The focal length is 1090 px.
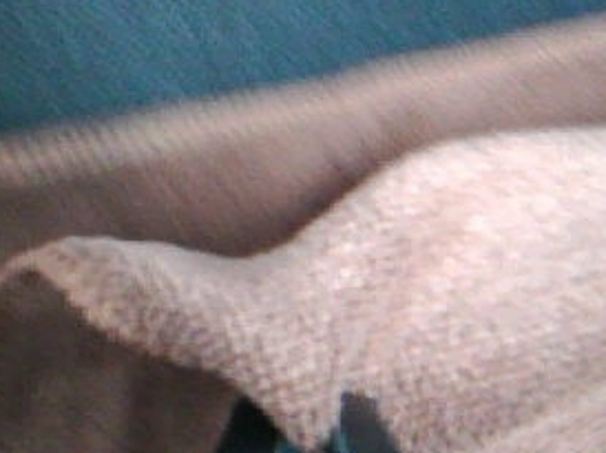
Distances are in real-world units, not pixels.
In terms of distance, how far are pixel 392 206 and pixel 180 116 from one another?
4.3 centimetres

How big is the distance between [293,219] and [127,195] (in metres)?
0.032

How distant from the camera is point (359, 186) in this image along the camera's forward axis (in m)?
0.209

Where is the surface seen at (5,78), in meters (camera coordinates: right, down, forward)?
(-0.053, -0.026, 0.194)

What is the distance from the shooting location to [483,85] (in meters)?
0.228

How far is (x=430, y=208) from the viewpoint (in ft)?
0.665

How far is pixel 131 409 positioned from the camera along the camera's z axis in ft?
0.596

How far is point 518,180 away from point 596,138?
2.4 cm

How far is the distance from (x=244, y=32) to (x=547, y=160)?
2.57 inches

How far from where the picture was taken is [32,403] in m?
0.181

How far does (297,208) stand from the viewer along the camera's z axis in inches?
8.18

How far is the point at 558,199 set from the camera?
0.215 metres

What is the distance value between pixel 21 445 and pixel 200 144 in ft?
0.204

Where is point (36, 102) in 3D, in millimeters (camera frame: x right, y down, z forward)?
(-48, -22, 195)

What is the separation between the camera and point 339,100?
21.6 cm

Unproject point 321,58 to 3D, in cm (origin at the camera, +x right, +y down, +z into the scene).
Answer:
(0.4, -3.4, 21.8)

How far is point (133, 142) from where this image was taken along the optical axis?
199 millimetres
